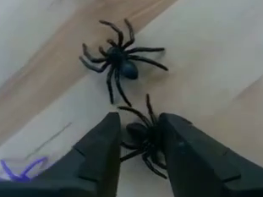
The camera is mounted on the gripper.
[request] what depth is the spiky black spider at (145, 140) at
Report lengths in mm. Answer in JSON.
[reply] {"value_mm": 96}
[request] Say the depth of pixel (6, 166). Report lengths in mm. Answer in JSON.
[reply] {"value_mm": 102}
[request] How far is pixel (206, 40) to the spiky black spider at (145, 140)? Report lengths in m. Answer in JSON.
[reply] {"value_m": 0.039}
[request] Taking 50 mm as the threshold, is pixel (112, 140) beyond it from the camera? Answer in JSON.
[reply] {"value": true}
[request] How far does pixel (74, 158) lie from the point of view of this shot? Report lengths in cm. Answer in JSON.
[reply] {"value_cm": 6.9}
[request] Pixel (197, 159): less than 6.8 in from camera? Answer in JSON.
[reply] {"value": true}
